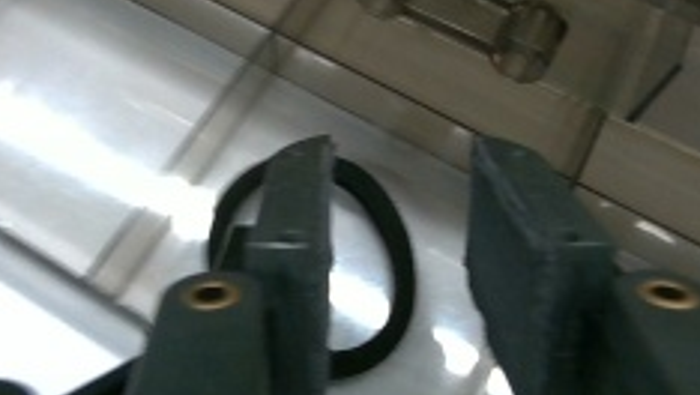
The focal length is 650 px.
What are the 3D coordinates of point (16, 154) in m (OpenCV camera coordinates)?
(-0.076, -0.010, 0.147)

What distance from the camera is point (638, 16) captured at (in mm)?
97

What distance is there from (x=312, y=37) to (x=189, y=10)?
3.3 centimetres

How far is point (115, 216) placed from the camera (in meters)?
0.143

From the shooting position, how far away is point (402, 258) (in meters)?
0.137

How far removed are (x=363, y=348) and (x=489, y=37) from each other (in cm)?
6.4

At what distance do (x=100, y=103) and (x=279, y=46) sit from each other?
0.045 meters

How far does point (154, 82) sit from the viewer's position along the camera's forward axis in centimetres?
15.7

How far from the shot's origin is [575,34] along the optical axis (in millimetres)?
106

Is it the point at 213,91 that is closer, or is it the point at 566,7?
the point at 566,7

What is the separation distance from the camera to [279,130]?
0.155 metres

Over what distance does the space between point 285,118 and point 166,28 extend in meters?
0.040

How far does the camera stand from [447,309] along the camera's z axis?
14.1 cm

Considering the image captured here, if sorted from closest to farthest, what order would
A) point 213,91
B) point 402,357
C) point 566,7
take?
point 566,7 < point 402,357 < point 213,91

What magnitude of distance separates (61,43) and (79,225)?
50 mm

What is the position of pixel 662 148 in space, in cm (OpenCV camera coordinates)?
(7.5, -1.2, 15.6)

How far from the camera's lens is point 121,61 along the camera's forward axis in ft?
0.521

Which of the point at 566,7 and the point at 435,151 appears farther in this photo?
the point at 435,151

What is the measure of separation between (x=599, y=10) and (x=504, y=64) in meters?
0.017

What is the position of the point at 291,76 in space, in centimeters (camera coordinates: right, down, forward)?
(-1.4, -3.0, 15.7)

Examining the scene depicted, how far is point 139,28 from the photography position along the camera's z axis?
0.534 feet

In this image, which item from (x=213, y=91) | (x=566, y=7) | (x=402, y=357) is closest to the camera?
(x=566, y=7)

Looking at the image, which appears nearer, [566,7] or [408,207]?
[566,7]
